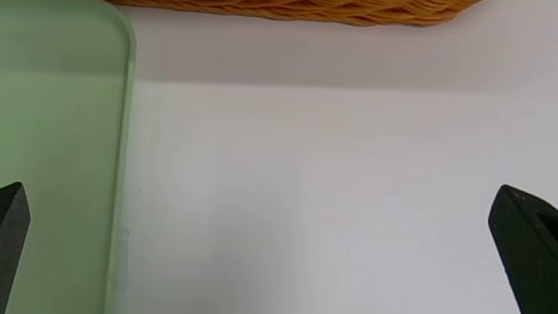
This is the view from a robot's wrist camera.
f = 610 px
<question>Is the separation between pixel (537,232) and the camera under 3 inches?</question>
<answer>no</answer>
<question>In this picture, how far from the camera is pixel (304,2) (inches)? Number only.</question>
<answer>14</answer>
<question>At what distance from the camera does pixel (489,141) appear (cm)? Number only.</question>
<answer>34</answer>
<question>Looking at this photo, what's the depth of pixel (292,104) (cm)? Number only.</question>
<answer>34</answer>
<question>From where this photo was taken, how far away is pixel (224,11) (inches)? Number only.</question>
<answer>14</answer>
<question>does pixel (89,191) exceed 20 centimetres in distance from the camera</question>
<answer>yes</answer>
